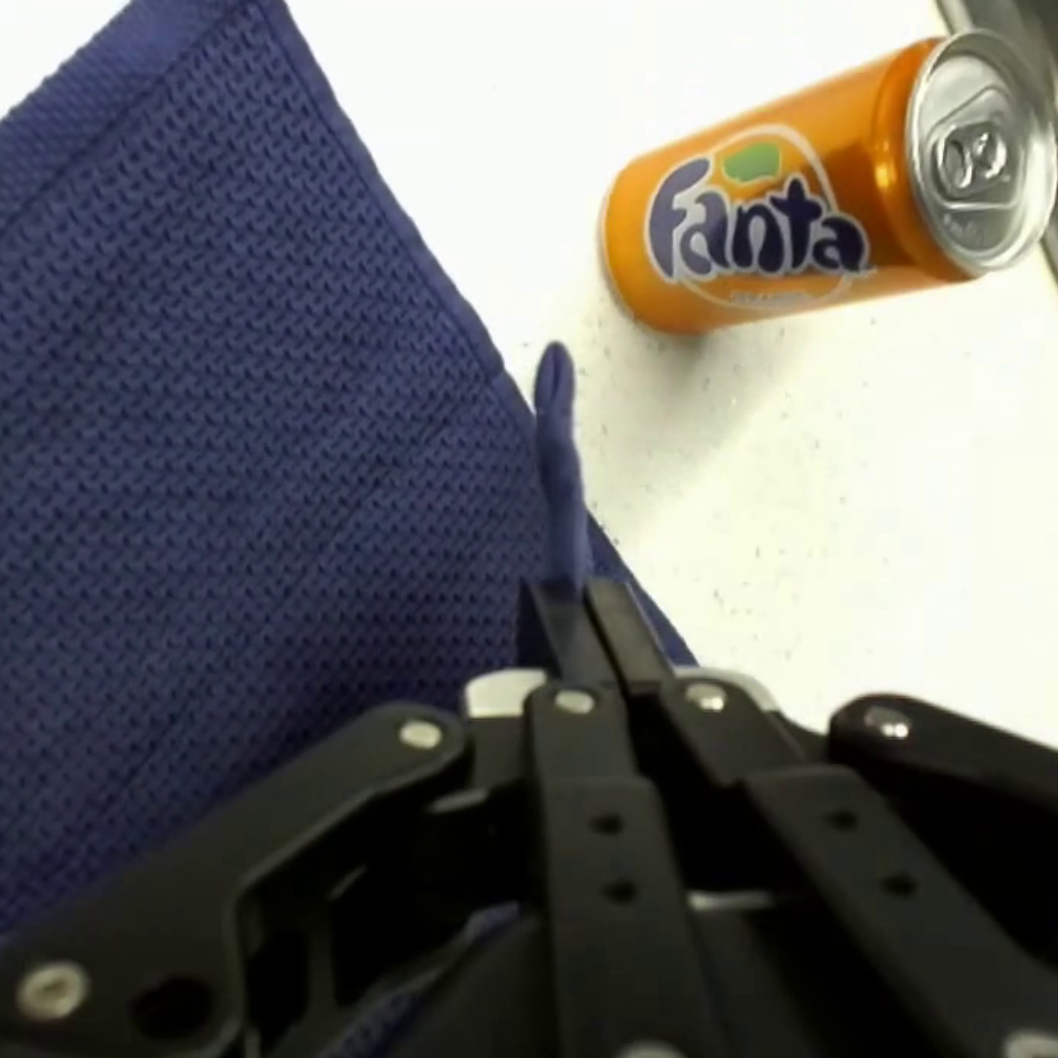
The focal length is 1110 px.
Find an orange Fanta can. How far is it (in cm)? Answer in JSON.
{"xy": [746, 214], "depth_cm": 27.9}
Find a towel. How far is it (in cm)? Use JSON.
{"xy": [34, 457], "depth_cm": 24.9}
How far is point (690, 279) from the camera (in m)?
0.30
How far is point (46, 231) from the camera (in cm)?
25.0
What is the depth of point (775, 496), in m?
0.37
